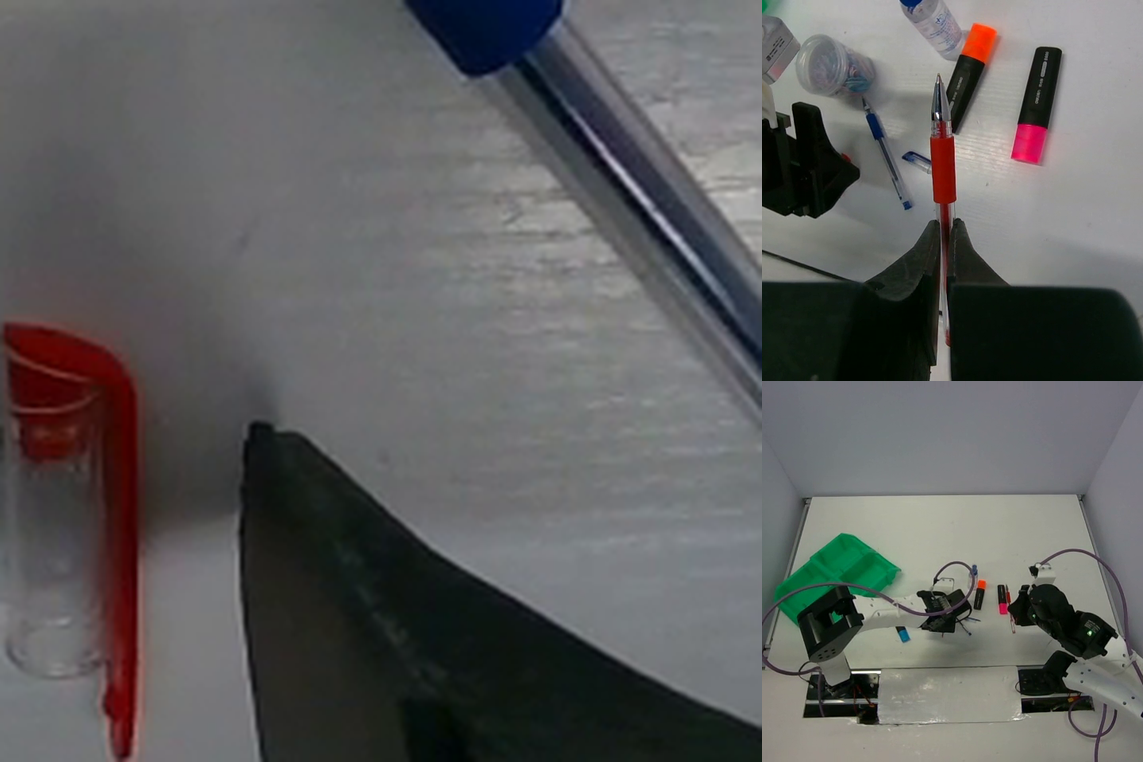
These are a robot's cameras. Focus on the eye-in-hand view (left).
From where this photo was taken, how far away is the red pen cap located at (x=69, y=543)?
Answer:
151 mm
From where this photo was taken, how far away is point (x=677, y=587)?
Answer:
167 mm
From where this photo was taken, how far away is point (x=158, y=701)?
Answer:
164 mm
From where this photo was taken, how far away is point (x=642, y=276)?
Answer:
149 mm
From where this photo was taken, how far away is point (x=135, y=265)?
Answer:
140 mm
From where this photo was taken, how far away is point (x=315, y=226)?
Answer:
141 mm
